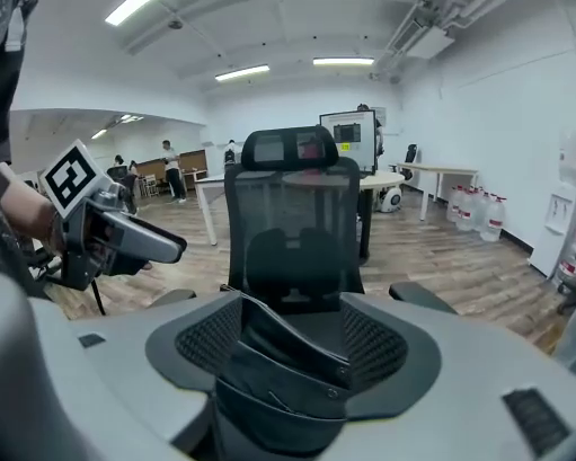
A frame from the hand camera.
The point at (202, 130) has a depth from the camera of 458 cm.
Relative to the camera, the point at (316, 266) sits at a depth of 58 cm.
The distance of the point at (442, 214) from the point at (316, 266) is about 292 cm.
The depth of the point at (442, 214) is 219 cm.
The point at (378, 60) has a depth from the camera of 248 cm.
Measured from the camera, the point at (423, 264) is 131 cm away.
